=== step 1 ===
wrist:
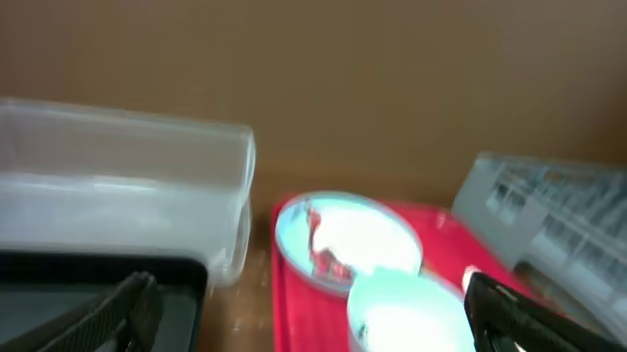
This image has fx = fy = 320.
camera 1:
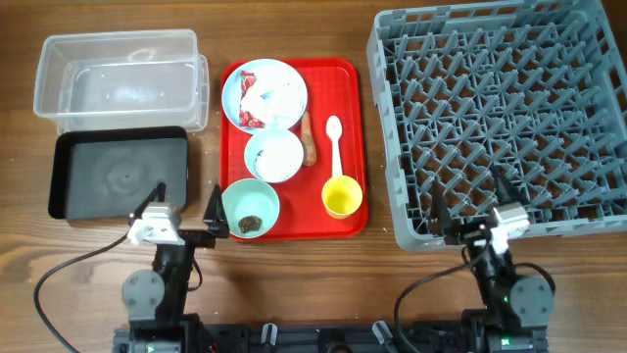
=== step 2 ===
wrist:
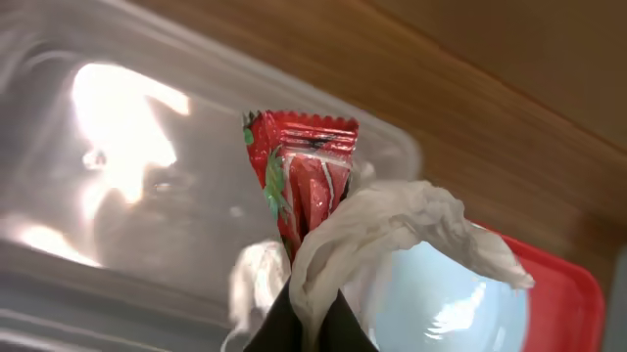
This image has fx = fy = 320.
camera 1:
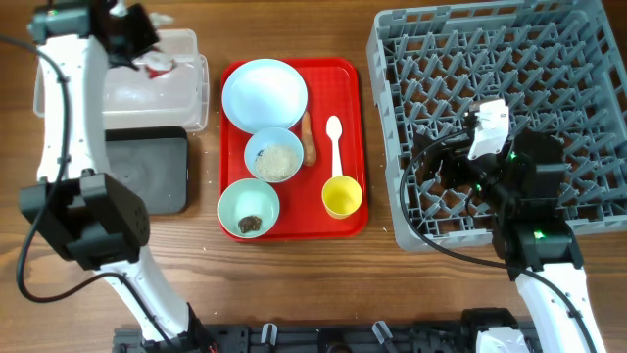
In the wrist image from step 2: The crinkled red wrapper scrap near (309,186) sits 3.5 inches from the camera.
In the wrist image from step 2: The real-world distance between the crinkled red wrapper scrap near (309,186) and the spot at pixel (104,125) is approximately 9.9 inches.
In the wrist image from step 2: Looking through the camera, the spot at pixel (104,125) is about 10.4 inches away.
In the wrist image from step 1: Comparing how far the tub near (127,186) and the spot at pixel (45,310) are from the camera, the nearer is the spot at pixel (45,310).
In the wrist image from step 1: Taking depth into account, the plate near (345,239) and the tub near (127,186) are 12.4 inches apart.
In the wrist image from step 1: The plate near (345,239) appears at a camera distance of 16.7 inches.
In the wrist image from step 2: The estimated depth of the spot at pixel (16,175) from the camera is 9.7 inches.
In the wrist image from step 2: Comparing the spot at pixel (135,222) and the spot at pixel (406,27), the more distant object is the spot at pixel (406,27).
